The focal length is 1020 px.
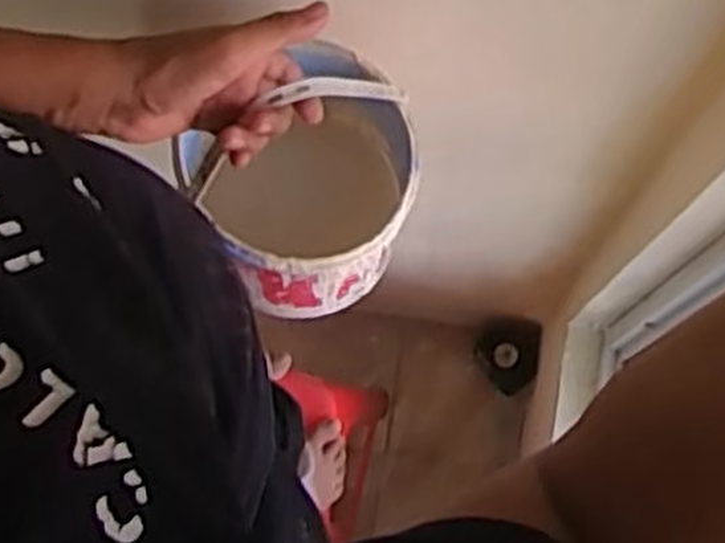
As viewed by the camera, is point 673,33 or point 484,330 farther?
point 484,330

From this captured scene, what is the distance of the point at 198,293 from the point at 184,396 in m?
0.131

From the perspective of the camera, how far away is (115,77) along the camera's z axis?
56.8 centimetres

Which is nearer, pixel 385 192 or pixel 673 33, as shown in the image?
pixel 673 33

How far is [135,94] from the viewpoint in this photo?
571 mm

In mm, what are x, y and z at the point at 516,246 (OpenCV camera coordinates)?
(217, -35, 1433)

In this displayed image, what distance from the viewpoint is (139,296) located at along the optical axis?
0.420m

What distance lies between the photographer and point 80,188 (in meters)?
0.456

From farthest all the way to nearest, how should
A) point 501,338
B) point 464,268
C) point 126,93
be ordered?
point 501,338, point 464,268, point 126,93

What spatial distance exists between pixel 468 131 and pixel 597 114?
5.33 inches

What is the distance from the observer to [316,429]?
1.544 m

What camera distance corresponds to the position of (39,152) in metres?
0.457

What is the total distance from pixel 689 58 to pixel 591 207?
1.402 ft

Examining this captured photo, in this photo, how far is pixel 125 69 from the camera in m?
0.569

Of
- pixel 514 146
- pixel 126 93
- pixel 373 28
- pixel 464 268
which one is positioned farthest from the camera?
pixel 464 268

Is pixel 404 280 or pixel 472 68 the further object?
pixel 404 280

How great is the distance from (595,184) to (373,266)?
39.4 cm

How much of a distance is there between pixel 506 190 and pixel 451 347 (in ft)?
2.757

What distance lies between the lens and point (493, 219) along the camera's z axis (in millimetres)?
1291

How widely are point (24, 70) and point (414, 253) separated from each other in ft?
3.172

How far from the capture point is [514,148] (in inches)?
42.08

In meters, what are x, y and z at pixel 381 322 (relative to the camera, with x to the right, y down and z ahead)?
(0.038, 0.104, 2.083)

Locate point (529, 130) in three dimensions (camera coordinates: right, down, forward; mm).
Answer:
(166, -141, 1014)
